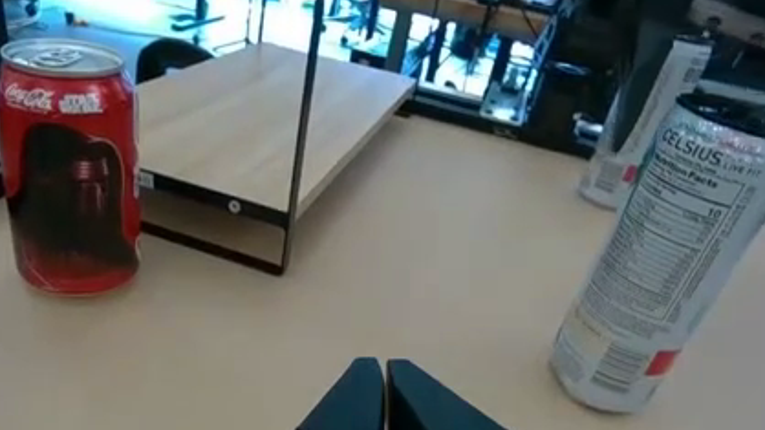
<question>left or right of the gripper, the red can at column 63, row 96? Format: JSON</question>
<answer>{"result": "left"}</answer>
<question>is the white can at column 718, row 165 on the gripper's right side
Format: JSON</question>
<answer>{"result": true}</answer>
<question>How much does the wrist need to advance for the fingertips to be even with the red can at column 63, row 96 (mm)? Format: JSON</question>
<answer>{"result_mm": 172}</answer>
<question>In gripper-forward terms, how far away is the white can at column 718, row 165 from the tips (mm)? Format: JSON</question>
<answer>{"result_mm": 149}</answer>
